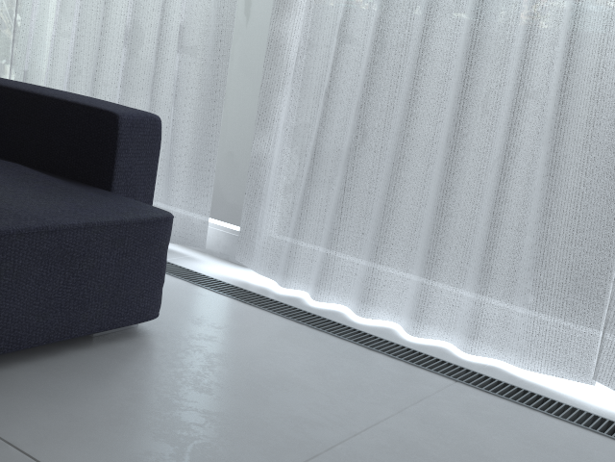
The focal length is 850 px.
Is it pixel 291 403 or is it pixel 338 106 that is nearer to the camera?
pixel 291 403

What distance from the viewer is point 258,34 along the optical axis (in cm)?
279

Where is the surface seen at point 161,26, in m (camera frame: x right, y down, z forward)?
(-0.50, -0.70, 2.86)

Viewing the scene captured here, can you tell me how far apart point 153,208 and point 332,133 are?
695mm

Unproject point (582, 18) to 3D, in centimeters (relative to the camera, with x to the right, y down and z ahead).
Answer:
(65, -51, 205)

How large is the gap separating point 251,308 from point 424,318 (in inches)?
18.7

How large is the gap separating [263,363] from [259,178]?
2.67ft

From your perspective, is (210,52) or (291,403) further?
(210,52)

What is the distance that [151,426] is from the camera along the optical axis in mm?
1557

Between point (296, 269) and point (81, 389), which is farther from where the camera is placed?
point (296, 269)

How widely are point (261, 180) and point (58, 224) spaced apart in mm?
1021

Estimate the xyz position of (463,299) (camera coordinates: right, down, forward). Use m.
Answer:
(0.42, 0.18, 2.33)

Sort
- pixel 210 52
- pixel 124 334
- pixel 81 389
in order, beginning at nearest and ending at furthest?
pixel 81 389, pixel 124 334, pixel 210 52

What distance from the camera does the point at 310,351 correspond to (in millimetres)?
2124

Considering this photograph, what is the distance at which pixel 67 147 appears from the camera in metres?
2.23

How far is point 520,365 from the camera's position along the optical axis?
2.24 m

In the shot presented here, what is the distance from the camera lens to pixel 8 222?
163cm

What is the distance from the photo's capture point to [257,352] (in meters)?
2.05

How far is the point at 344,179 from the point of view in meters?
2.44

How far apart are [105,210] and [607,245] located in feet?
3.92

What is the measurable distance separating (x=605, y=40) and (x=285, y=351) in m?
1.08

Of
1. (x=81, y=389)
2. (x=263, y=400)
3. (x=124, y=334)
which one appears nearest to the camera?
(x=81, y=389)

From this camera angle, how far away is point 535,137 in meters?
2.20
